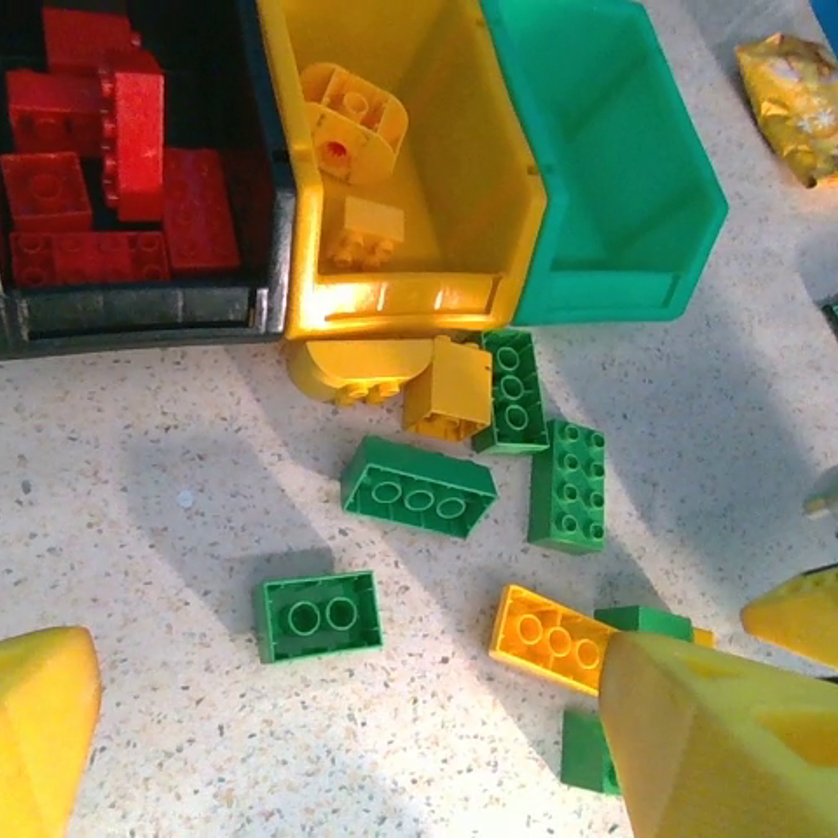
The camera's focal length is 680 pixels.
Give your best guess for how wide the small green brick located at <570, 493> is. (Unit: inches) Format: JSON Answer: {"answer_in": 1.4}
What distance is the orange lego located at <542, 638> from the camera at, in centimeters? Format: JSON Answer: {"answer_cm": 31.0}
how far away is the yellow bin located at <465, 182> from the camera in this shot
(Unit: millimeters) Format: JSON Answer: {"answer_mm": 355}
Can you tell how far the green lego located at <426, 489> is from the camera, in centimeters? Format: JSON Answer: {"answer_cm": 30.4}
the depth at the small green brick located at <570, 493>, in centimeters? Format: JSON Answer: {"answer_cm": 33.9}
